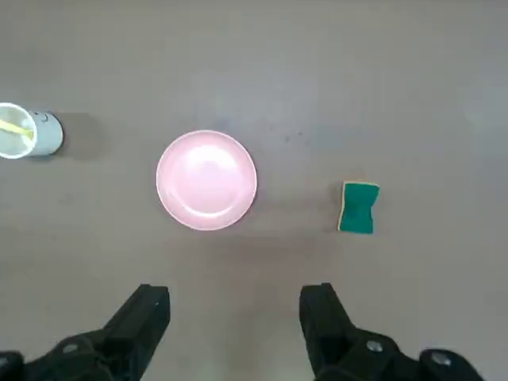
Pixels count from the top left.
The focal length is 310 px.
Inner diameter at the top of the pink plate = 0.187 metres
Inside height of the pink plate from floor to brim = 0.020 metres
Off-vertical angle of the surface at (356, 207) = 88°
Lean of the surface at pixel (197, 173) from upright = 89°
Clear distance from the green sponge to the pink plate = 0.171 metres
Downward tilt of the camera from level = 83°
